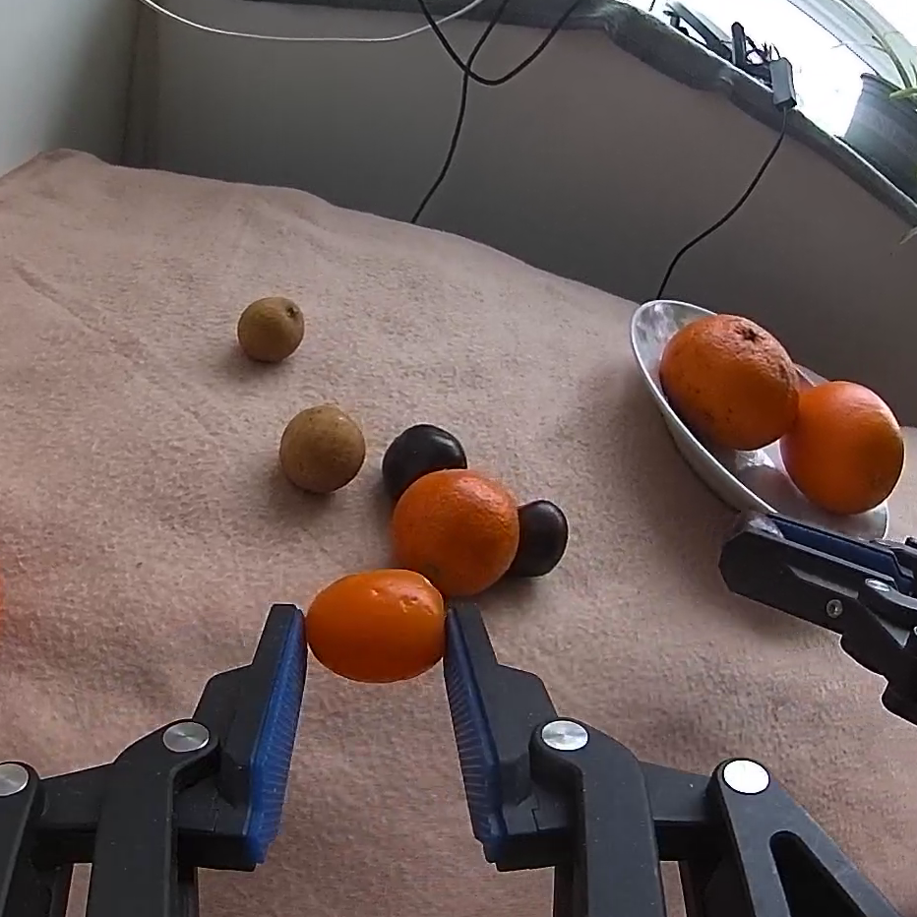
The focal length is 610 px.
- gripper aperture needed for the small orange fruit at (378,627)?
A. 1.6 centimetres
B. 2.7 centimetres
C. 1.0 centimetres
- B
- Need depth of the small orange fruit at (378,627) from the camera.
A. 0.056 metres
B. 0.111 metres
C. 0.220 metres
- B
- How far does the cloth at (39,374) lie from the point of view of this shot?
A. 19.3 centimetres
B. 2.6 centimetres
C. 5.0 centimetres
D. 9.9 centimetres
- A
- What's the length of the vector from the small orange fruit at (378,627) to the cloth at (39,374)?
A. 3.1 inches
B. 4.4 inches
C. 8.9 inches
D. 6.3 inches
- D
